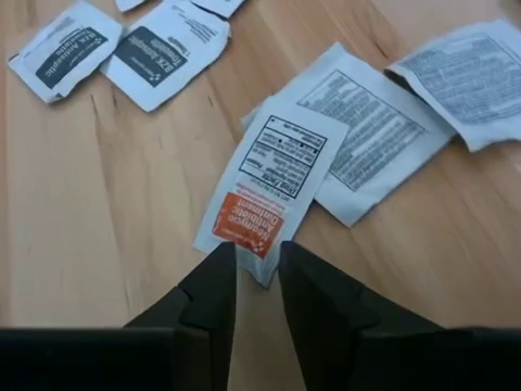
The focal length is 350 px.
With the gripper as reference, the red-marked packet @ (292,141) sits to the right.
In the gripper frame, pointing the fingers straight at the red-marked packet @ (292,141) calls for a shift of 1.3 centimetres right and 3.1 centimetres up.
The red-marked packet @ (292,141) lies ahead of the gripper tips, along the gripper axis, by 3.0 centimetres.
